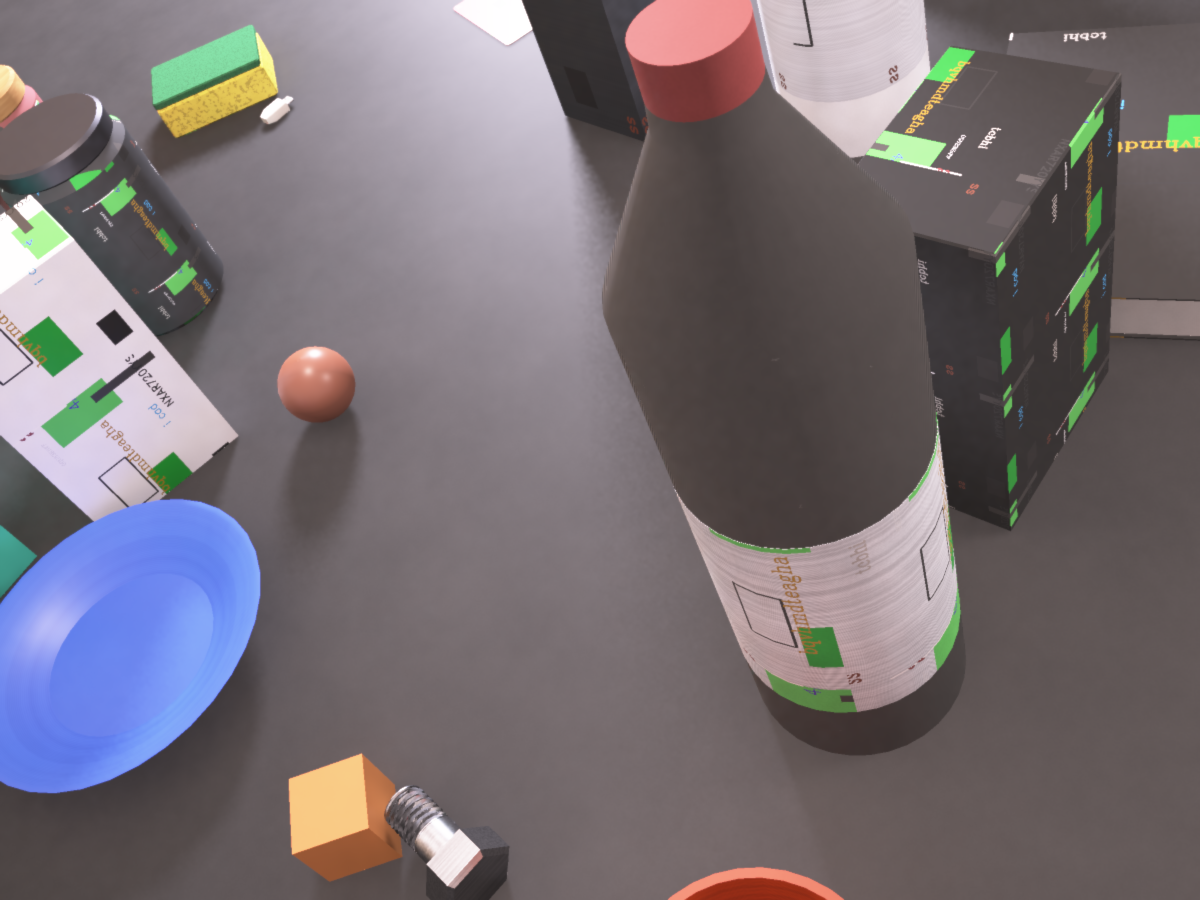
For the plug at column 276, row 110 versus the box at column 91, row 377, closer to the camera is the box.
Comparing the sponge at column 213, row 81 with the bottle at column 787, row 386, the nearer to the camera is the bottle.
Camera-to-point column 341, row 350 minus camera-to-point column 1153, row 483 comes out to 208 mm.
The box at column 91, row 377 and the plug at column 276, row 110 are 350 mm apart.
